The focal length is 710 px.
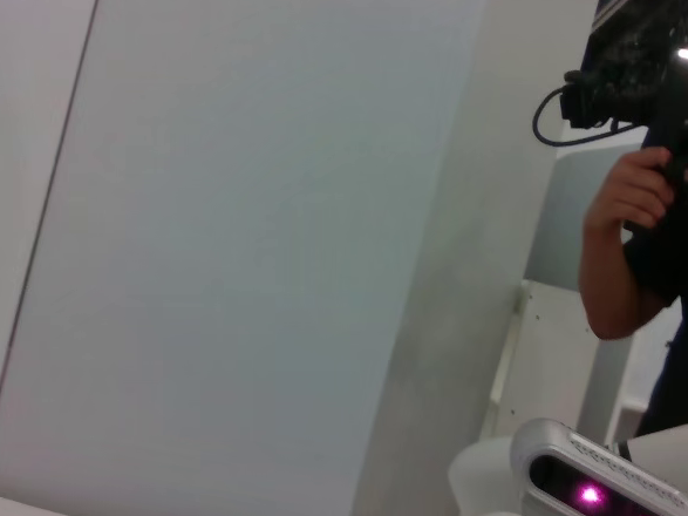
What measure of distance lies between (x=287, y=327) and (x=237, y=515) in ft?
0.637

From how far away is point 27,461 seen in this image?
707mm

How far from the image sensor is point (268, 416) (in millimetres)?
714

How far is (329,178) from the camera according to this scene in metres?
0.714

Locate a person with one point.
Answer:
(655, 231)

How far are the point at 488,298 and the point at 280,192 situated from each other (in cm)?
89.9

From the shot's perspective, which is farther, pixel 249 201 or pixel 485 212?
pixel 485 212

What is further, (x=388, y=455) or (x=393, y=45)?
(x=388, y=455)

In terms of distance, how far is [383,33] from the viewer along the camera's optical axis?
715mm

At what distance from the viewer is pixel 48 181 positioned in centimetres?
70.7

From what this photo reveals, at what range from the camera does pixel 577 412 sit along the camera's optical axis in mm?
1541

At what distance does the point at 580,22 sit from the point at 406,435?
94.8 cm

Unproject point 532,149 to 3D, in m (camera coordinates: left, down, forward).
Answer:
(-0.398, -0.229, 1.518)

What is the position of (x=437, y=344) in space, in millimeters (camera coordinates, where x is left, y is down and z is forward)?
(-197, 182, 1498)

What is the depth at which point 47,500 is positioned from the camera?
708 mm

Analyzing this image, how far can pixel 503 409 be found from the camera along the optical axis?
1.532 metres

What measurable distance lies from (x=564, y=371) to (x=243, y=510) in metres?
1.007
